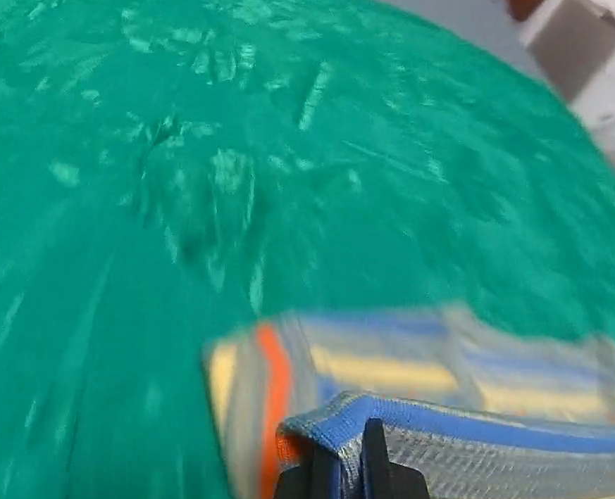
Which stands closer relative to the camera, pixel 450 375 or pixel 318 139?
pixel 450 375

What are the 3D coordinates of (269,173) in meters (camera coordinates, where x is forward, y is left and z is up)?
(0.286, 0.025, 0.051)

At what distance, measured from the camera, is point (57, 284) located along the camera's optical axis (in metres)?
0.19

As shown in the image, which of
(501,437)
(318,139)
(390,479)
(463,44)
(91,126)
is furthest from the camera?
(463,44)

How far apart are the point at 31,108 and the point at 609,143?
1.62 metres

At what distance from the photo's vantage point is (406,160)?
0.36 m

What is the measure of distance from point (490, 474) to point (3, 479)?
0.21m

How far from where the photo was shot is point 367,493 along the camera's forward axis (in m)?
0.08

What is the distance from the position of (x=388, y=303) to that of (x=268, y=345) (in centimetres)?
8.1

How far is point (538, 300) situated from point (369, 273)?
0.15 metres

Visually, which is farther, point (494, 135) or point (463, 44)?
point (463, 44)

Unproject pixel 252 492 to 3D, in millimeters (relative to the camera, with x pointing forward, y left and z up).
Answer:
(156, 24, -98)

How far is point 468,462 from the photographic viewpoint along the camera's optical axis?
6.09 inches

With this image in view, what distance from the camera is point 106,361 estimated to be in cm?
17.2

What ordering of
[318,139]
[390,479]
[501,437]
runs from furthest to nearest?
[318,139] → [501,437] → [390,479]

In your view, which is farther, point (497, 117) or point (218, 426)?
point (497, 117)

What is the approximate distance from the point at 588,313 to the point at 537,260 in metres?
0.07

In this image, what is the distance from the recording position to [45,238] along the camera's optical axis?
0.650ft

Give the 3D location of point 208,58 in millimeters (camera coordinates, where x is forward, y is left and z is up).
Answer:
(365, 92, 177)

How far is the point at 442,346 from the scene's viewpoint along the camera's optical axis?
242 millimetres

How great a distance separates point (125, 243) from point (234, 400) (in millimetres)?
100

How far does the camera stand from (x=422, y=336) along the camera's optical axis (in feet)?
0.79

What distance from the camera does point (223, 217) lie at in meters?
0.25
